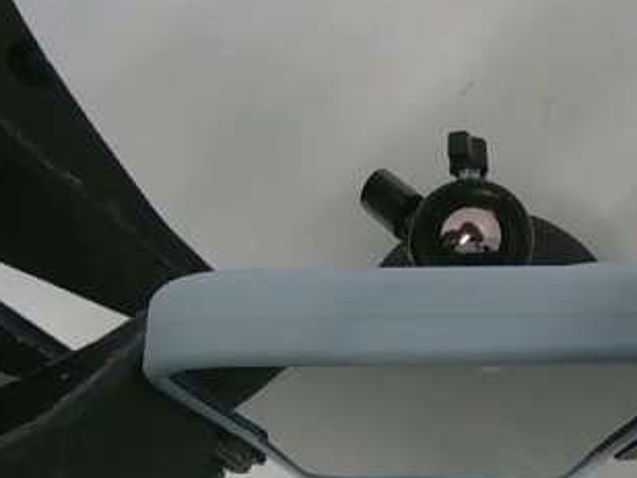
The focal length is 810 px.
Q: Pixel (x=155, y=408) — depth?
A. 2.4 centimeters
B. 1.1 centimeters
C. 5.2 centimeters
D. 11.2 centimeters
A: D
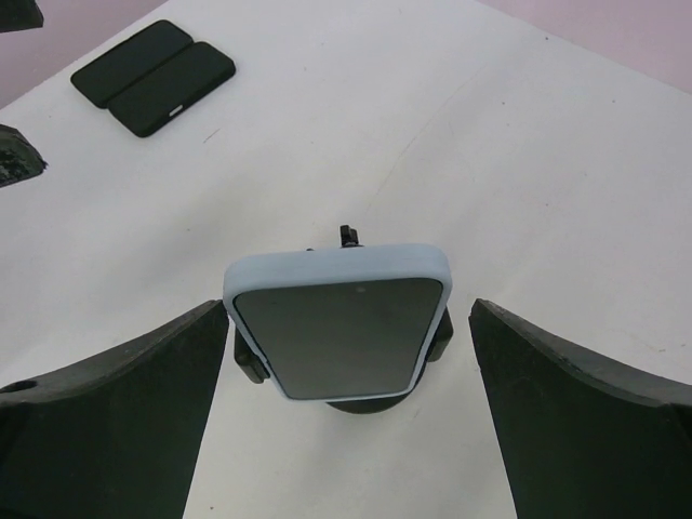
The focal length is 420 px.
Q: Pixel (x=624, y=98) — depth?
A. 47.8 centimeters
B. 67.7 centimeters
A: A
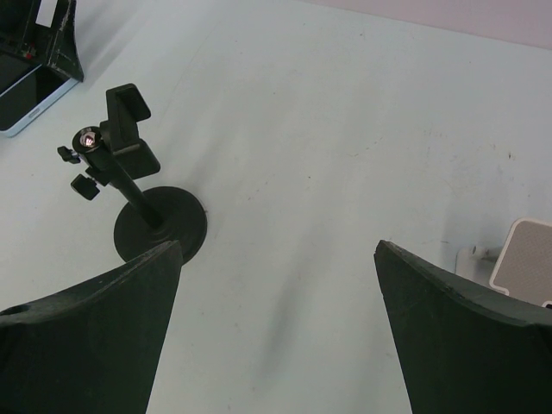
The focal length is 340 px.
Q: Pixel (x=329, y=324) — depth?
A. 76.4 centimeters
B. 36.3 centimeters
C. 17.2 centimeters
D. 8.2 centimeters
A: B
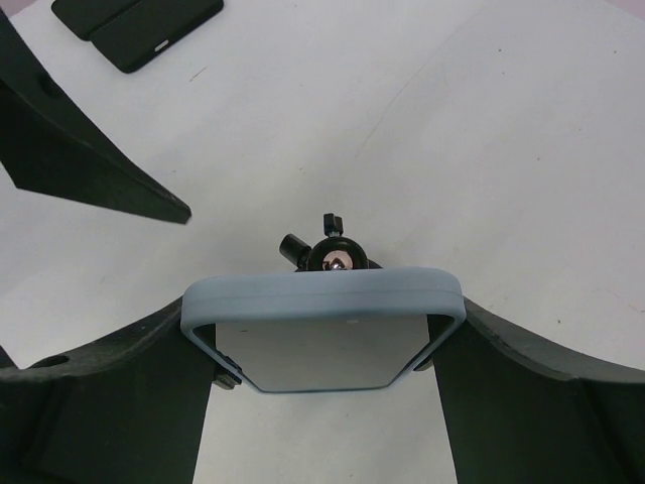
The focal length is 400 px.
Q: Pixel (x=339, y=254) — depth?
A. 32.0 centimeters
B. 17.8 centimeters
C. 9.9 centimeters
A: B
